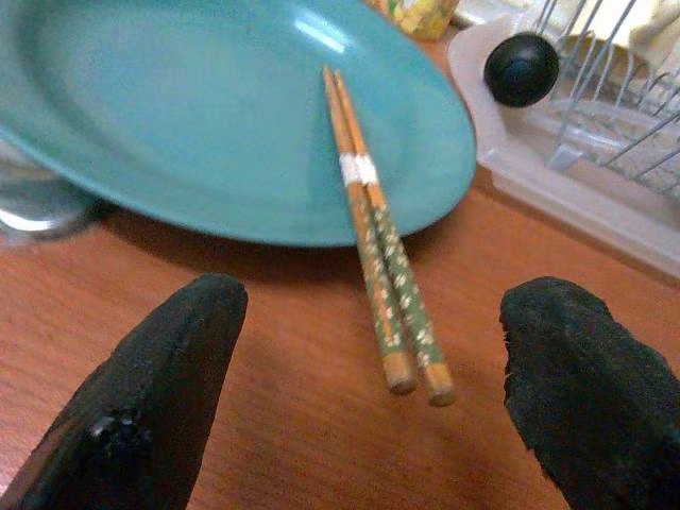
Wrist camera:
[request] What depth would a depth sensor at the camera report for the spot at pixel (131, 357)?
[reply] 2.6 inches
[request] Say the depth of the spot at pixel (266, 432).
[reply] 5.1 inches
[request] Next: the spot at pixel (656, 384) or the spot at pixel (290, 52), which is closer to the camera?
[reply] the spot at pixel (656, 384)
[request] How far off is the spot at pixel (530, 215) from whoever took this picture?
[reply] 9.7 inches
